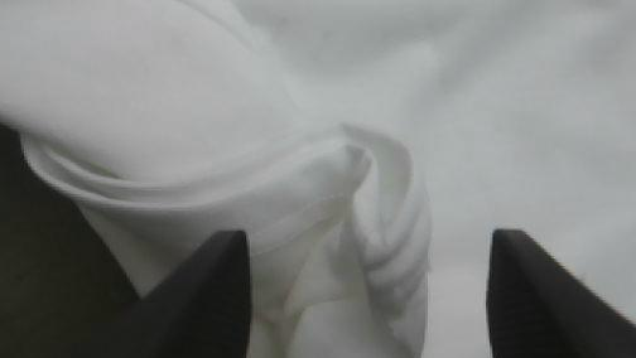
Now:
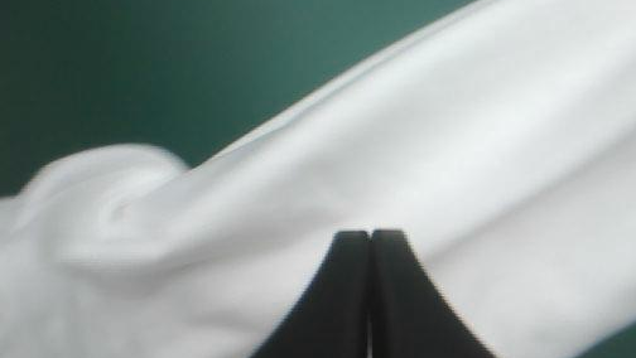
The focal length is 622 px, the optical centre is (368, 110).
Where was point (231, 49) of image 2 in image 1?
out of view
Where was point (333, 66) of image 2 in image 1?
out of view
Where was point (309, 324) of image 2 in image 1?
on the gripper
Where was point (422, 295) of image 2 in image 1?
on the gripper
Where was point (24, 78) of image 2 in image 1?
out of view
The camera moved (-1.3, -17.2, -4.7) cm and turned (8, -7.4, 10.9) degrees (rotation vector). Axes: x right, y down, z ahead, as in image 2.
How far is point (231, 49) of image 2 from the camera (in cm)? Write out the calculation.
Same point in image 1: out of view, so can't triangulate
Estimated depth ≈ 25.7 cm
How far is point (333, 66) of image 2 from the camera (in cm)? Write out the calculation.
Same point in image 1: out of view, so can't triangulate
Estimated depth ≈ 25.7 cm
